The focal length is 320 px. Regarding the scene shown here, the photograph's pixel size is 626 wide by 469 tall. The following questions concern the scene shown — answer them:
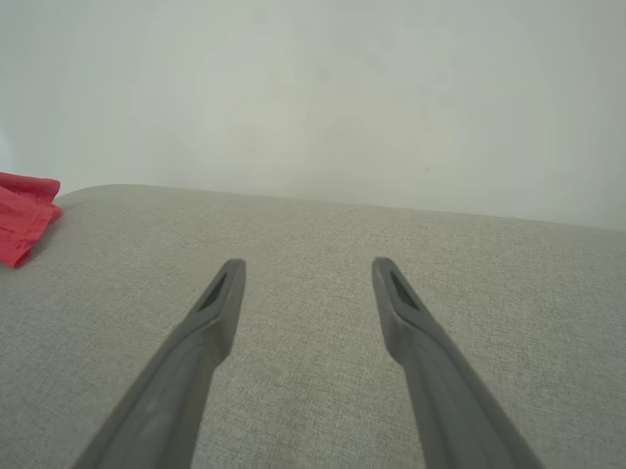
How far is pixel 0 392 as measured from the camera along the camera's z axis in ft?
0.66

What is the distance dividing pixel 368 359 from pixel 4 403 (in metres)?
0.23

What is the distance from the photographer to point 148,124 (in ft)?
2.17

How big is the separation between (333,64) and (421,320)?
458 mm

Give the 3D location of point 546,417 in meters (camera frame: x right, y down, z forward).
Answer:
(0.123, 0.097, 0.162)

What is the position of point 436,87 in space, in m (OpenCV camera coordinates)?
(0.163, -0.194, 0.416)

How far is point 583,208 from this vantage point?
16.40 inches

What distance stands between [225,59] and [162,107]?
191mm

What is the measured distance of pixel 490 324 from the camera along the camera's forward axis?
21.7 cm

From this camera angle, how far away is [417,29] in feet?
1.28

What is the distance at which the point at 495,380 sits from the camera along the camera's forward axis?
0.599 ft

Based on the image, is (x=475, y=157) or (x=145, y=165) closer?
(x=475, y=157)

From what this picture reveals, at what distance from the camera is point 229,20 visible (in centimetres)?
48.3

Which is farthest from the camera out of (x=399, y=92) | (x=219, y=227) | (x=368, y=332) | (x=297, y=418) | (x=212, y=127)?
(x=212, y=127)

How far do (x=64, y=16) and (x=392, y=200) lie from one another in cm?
73.1

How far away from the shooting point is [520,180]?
43.3cm

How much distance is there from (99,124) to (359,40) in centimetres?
61.0

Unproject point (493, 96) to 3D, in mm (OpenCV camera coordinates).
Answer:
(228, -175, 395)

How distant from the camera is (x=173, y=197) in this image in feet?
1.40

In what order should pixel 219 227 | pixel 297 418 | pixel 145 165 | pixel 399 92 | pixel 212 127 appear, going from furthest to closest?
pixel 145 165, pixel 212 127, pixel 399 92, pixel 219 227, pixel 297 418

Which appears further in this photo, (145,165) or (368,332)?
(145,165)

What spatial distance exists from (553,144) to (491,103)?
95 mm

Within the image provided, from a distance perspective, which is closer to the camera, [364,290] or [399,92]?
[364,290]
